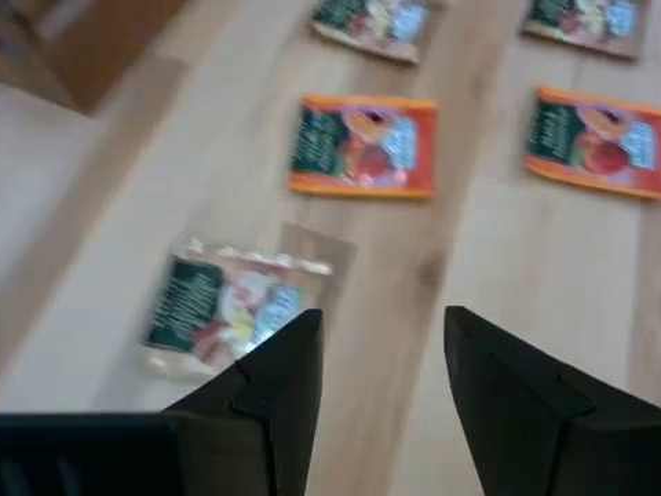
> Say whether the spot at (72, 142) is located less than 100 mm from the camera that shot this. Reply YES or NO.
NO
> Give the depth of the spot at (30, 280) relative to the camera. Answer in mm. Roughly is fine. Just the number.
217
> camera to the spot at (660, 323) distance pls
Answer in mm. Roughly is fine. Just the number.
196
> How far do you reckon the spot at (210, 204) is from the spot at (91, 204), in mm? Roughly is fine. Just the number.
62
